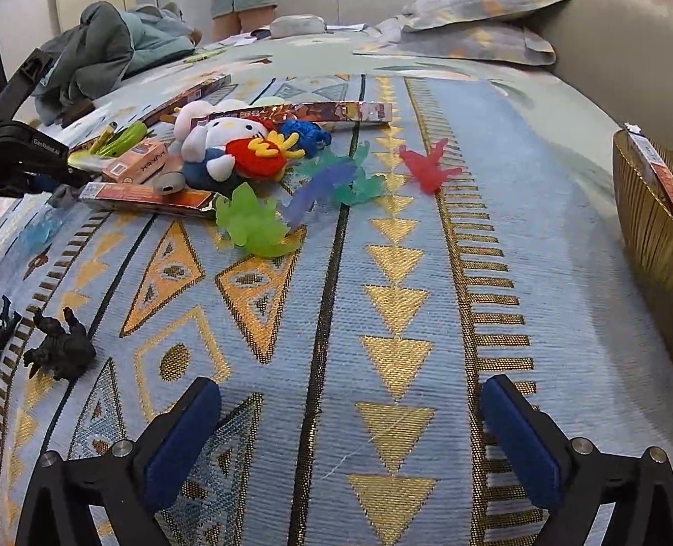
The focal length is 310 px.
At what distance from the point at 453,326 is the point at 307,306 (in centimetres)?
6.3

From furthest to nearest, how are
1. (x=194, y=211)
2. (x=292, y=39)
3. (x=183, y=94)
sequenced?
(x=292, y=39)
(x=183, y=94)
(x=194, y=211)

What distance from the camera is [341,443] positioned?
9.6cm

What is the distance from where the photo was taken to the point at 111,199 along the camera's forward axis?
18.6cm

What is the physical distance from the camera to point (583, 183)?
0.20 m

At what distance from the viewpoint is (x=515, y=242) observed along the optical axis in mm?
154

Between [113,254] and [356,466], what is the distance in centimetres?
18.8

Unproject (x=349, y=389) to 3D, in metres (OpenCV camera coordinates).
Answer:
(0.005, 0.042, 0.109)

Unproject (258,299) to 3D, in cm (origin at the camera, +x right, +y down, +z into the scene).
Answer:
(-3.5, 1.2, 13.9)

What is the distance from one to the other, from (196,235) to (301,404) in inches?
4.68

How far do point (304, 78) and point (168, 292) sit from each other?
0.38 metres

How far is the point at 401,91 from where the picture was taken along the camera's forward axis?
33.1cm

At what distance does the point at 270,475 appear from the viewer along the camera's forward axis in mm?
88

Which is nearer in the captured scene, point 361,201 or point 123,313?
point 123,313

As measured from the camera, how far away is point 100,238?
0.18 meters

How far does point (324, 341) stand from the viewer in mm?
123

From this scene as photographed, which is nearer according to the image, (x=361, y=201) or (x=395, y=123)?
(x=361, y=201)

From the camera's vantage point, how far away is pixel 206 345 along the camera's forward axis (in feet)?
0.41

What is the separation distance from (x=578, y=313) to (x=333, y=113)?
0.752 ft

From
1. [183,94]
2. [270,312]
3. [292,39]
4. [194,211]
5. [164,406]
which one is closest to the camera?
[164,406]

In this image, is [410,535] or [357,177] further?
[357,177]

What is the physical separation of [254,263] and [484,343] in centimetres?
11.4

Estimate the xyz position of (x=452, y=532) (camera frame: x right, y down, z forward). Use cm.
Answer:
(3.7, 8.4, 7.0)
